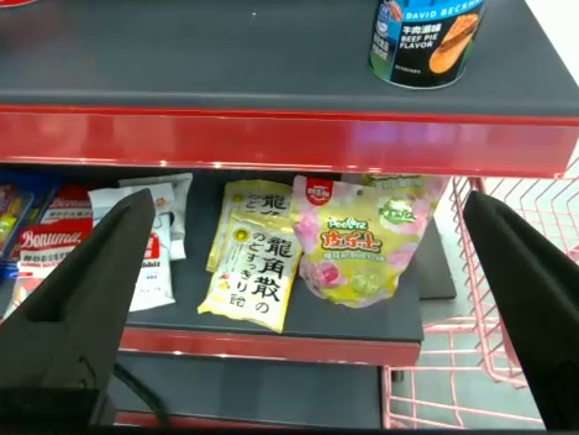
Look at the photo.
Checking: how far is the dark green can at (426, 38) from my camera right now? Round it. Around 0.24 metres.
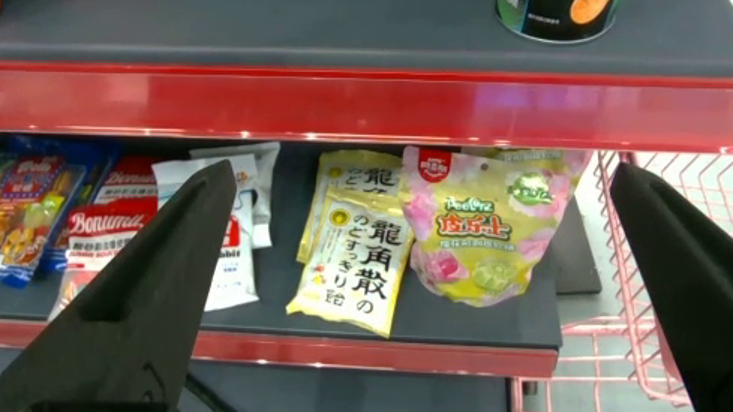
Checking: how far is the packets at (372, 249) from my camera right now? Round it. Around 0.66 metres.
